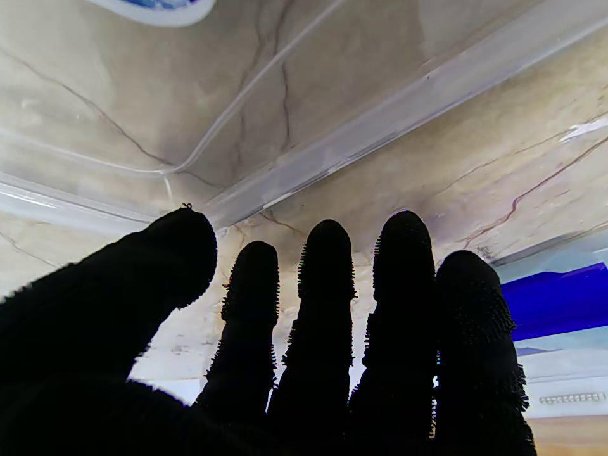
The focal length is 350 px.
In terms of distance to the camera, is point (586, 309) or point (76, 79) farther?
point (586, 309)

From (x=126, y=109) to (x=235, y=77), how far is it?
0.03m

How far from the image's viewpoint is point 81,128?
0.09 metres

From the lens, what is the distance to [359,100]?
0.09m

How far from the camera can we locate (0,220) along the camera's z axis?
0.421 feet

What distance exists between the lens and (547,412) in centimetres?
45.9

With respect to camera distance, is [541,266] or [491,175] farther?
[541,266]

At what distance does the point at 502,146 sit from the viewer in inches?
4.32

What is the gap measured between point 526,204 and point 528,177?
0.98 inches

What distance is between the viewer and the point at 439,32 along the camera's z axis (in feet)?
0.24

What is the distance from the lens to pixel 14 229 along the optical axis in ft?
0.44

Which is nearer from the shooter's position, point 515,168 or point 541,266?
point 515,168

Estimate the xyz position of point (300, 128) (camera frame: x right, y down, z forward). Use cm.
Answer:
(-0.1, -2.7, 9.7)

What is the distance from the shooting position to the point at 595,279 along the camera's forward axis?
0.16 m

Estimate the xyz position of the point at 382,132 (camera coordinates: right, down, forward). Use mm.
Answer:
(23, -27, 100)

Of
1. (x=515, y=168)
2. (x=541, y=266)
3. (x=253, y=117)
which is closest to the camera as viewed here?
(x=253, y=117)

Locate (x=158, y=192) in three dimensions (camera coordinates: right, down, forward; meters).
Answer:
(-0.050, -0.012, 0.120)

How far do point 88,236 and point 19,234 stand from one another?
2.5 cm

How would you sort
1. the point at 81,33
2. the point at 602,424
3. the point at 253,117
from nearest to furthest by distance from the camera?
the point at 81,33 → the point at 253,117 → the point at 602,424

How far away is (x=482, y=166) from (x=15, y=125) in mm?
138

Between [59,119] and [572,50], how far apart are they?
0.12 metres

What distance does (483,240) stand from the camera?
0.588ft

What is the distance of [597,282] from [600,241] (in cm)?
2.7
